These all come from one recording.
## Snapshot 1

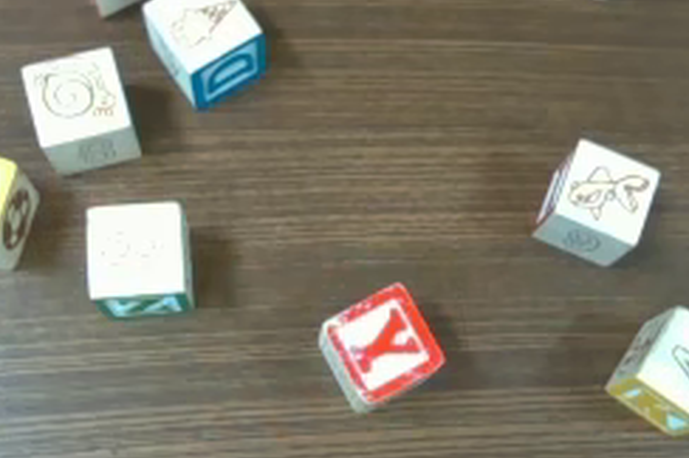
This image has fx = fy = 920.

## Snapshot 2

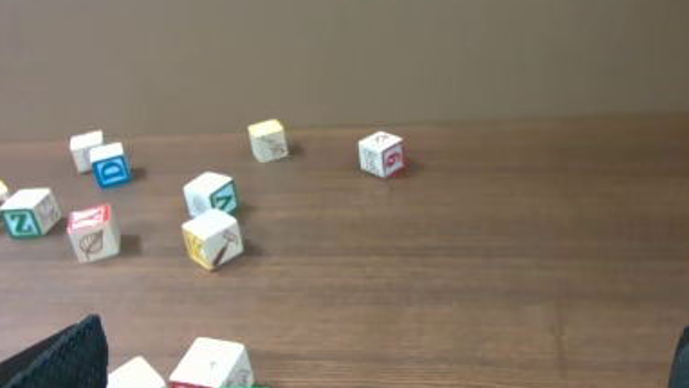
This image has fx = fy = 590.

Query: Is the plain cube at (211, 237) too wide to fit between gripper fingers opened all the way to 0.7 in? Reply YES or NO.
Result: YES
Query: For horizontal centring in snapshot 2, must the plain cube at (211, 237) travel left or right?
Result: right
